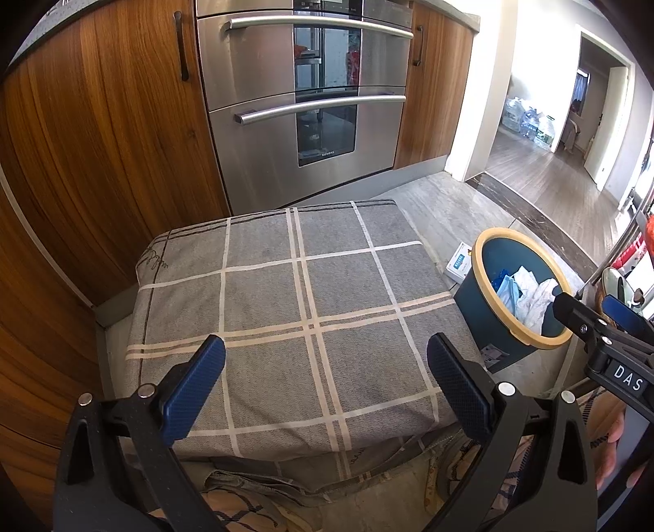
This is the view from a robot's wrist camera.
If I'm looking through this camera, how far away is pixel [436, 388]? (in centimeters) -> 26.5 centimeters
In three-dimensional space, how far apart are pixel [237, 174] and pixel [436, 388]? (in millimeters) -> 569 millimeters
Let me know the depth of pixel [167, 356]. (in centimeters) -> 28.7 centimeters
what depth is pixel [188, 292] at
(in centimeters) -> 35.8 centimeters
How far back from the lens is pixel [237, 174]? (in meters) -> 0.533 meters
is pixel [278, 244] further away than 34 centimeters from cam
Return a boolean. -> true
